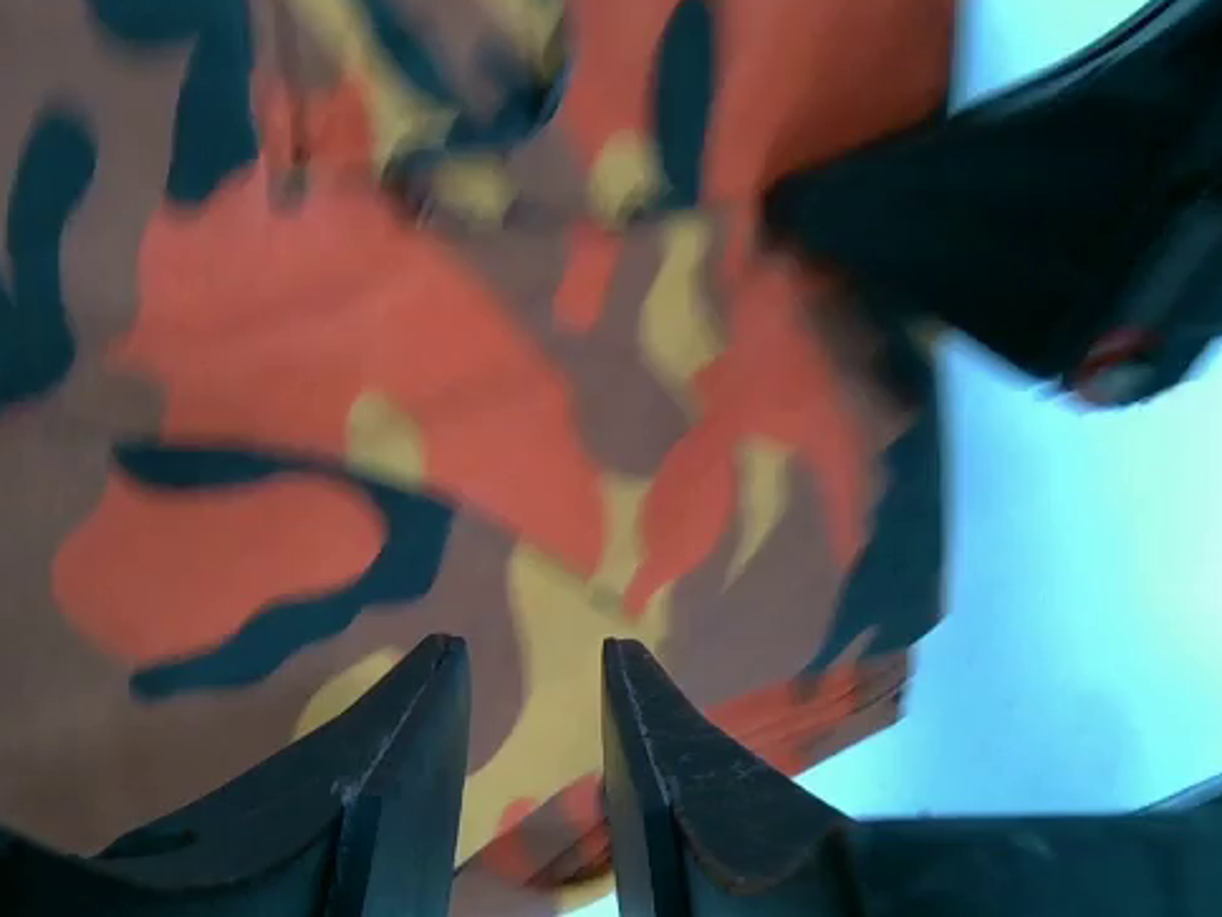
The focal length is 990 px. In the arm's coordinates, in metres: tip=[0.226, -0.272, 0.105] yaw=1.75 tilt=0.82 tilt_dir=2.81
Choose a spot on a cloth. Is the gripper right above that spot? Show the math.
Cloth: pixel (263, 306)
Where the gripper would land: (407, 579)
Error right in the picture ≈ -0.023 m
Error up in the picture ≈ 0.054 m
Picture right, in the arm's axes = (cos(yaw), sin(yaw)) = (cos(1.75), sin(1.75)) = (-0.178, 0.984)
Picture up, in the arm's axes = (-sin(yaw), cos(yaw)) = (-0.984, -0.178)
Move = error right * picture right + error up * picture up = -0.023 * (-0.178, 0.984) + 0.054 * (-0.984, -0.178) = (-0.049, -0.032) m
Target = tip + move = (0.226, -0.272) + (-0.049, -0.032) = (0.177, -0.304) m
Distance to move = sqrt((-0.049)^2 + (-0.032)^2) = 0.059 m
Lined up (within 0.02 m)? 0.059 >= 0.02, so no
